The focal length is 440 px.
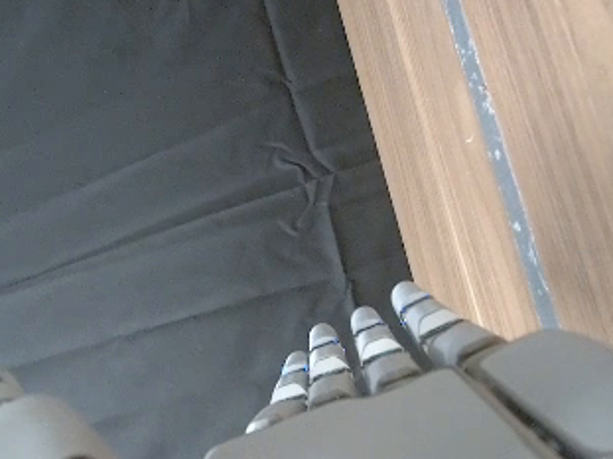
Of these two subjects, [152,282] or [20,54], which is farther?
[20,54]

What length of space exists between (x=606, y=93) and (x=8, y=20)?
0.73 metres

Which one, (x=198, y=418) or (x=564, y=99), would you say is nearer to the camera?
(x=564, y=99)

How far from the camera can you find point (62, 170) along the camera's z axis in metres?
0.56

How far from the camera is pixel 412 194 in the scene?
1.445ft

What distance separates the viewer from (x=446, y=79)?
0.31 meters

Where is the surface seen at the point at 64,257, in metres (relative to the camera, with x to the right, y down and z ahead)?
(-0.314, 0.033, 0.539)

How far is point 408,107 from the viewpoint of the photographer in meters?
0.40

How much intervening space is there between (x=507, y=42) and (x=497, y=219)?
3.64 inches

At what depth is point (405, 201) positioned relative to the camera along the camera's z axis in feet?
1.55

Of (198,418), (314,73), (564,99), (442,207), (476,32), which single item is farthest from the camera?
(314,73)

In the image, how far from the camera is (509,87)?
236 mm

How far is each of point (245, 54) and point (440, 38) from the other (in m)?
0.32

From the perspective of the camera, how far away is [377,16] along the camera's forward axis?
435 millimetres

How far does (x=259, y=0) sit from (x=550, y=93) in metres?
0.46

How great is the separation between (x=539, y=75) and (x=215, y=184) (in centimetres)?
39.1

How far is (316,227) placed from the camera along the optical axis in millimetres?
515

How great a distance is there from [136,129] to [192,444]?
1.208 ft

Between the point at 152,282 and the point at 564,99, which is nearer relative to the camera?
the point at 564,99

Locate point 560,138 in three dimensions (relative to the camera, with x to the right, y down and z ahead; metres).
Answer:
(0.107, -0.034, 0.204)

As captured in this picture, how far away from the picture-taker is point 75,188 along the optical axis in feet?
1.83

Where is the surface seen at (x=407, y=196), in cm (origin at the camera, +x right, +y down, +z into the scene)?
(9.8, -2.8, 46.0)

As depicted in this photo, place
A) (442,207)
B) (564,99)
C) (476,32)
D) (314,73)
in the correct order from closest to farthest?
(564,99) < (476,32) < (442,207) < (314,73)
